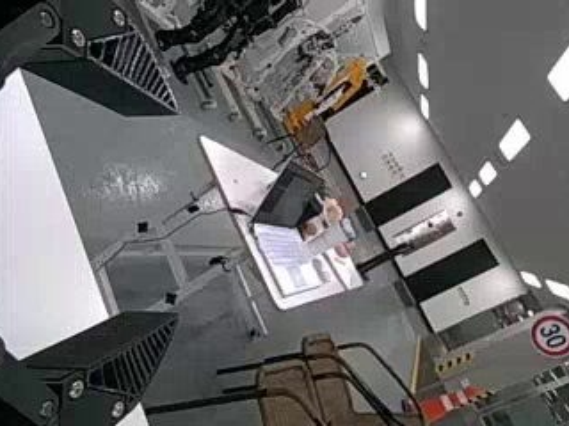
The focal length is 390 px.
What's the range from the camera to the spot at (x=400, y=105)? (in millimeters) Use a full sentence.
Looking through the camera, the spot at (x=400, y=105) is about 7865 mm away.
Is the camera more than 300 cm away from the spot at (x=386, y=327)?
Yes.
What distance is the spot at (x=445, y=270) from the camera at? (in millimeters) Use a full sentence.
In camera coordinates, the spot at (x=445, y=270) has a depth of 8391 mm.
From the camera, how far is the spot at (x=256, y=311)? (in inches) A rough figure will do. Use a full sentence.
From the viewpoint of this photo, the spot at (x=256, y=311) is 91 in away.
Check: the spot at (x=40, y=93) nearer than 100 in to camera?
Yes.
